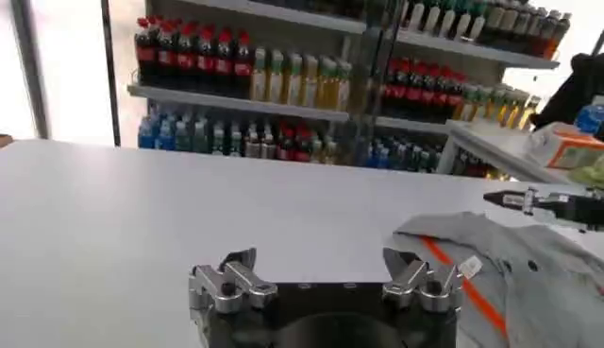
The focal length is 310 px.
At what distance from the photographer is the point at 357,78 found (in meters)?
1.320

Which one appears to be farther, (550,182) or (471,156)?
(471,156)

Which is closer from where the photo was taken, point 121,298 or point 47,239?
point 121,298

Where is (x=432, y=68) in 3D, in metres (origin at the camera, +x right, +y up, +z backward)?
(0.616, 0.519, -1.473)

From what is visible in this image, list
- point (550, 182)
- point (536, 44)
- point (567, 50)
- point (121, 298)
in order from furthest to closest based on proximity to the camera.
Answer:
point (567, 50), point (536, 44), point (550, 182), point (121, 298)

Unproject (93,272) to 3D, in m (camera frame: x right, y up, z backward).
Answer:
(-0.196, -0.088, -0.289)

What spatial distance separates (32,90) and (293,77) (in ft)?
4.859

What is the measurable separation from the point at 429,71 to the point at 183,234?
1.401 m

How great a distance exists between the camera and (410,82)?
1380 mm

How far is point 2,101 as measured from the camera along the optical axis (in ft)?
5.622

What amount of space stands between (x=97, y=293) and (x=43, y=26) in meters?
1.964

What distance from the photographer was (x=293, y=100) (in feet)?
4.305

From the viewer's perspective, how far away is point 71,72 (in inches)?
66.66

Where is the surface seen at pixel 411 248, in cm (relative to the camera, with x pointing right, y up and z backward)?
(14.4, -9.3, -41.4)

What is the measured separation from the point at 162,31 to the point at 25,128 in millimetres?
1274

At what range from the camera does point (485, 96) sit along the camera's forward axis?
1455mm

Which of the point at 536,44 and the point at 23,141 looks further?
the point at 536,44

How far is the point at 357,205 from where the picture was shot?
1.612 ft

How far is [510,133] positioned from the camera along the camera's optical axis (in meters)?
1.235

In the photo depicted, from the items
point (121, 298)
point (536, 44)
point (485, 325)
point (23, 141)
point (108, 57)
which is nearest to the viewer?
point (121, 298)

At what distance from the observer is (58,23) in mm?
1593

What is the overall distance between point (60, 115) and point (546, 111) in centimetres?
248.1

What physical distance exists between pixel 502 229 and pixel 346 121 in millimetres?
973
